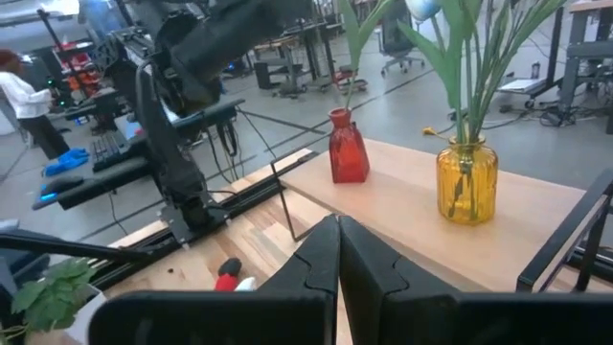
Query: Give the true size of the red vase near (350, 164) along its longest axis. Roughly is fine.
Result: 11 centimeters
Query: What's the red vase near (350, 164)'s width? Roughly is fine.
Result: 5 centimeters
Query: Work out how far the red vase near (350, 164) is from the camera's viewpoint. Roughly is fine.
Result: 48 centimeters
